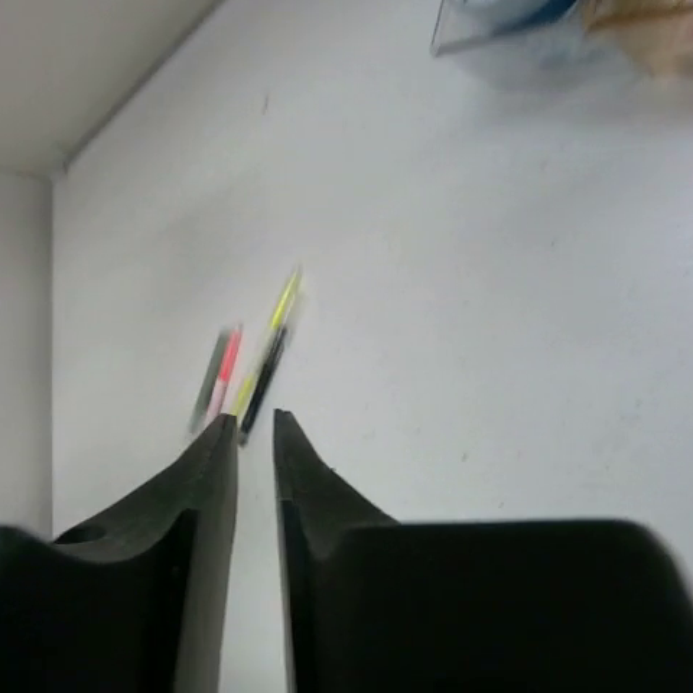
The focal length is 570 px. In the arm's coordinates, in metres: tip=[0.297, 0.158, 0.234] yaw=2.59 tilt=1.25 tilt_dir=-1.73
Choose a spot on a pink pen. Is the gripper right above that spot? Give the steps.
Pink pen: at (220, 390)
Where the gripper would land: (589, 438)
Gap right in the image ≈ -0.308 m
Gap up in the image ≈ 0.056 m
Image right, in the arm's axes = (cos(yaw), sin(yaw)) = (cos(2.59), sin(2.59)) = (-0.852, 0.524)
Image up, in the arm's axes = (-sin(yaw), cos(yaw)) = (-0.524, -0.852)
Move = gap right × image right + gap up × image up = -0.308 × (-0.852, 0.524) + 0.056 × (-0.524, -0.852) = (0.233, -0.209) m
Goal = tip + move = (0.297, 0.158) + (0.233, -0.209) = (0.530, -0.051) m
Length of the move = √(0.233² + (-0.209)²) = 0.313 m
Lined up (within 0.02 m)? 0.313 ≥ 0.02, so no
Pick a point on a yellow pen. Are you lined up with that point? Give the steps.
Yellow pen: at (290, 292)
Where the gripper would land: (589, 438)
Gap right in the image ≈ -0.210 m
Gap up in the image ≈ 0.124 m
Image right, in the arm's axes = (cos(yaw), sin(yaw)) = (cos(2.59), sin(2.59)) = (-0.852, 0.524)
Image up, in the arm's axes = (-sin(yaw), cos(yaw)) = (-0.524, -0.852)
Move = gap right × image right + gap up × image up = -0.210 × (-0.852, 0.524) + 0.124 × (-0.524, -0.852) = (0.114, -0.216) m
Goal = tip + move = (0.297, 0.158) + (0.114, -0.216) = (0.411, -0.058) m
Length of the move = √(0.114² + (-0.216)²) = 0.244 m
Lined up (within 0.02 m)? 0.244 ≥ 0.02, so no
